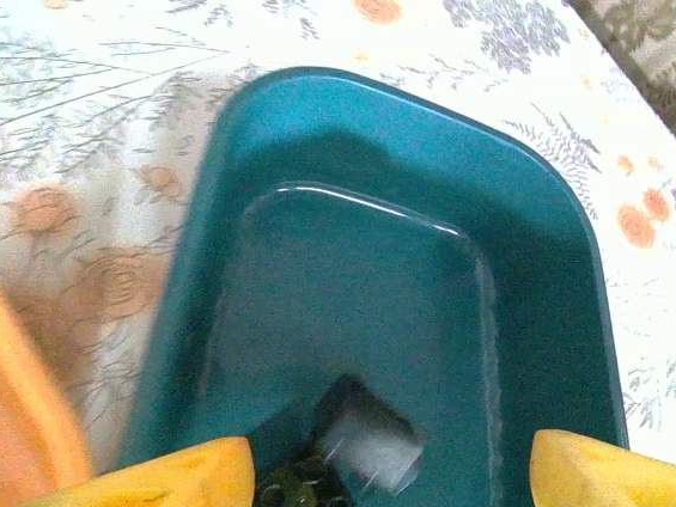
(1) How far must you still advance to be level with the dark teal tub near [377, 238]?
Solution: 15.2 cm.
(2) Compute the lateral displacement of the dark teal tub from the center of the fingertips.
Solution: 0.5 cm to the left.
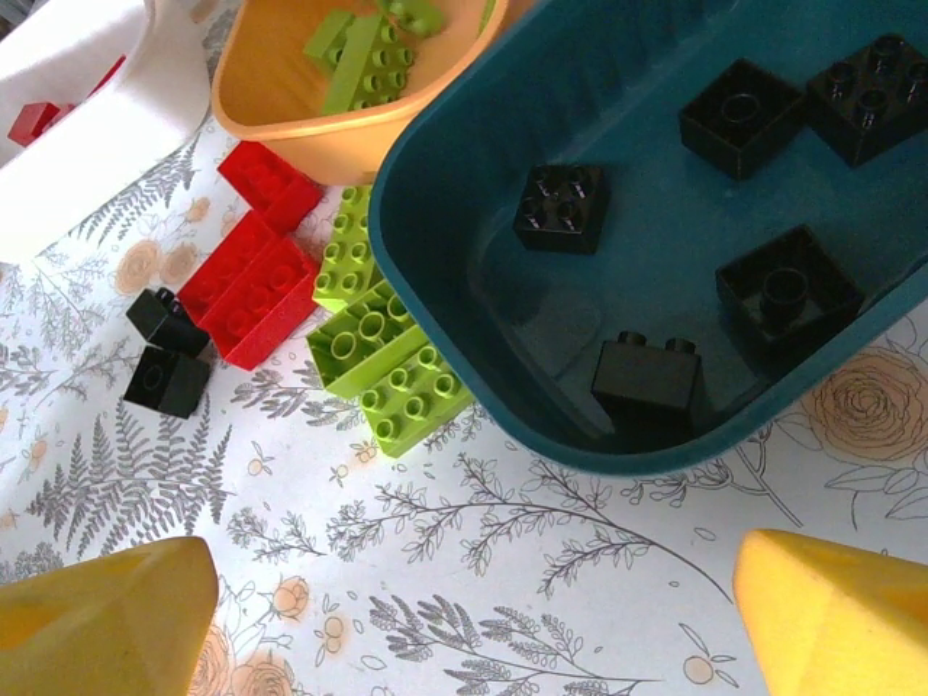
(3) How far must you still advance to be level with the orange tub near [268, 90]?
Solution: 27.4 cm.
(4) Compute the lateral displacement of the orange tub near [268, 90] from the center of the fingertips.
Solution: 11.0 cm to the left.
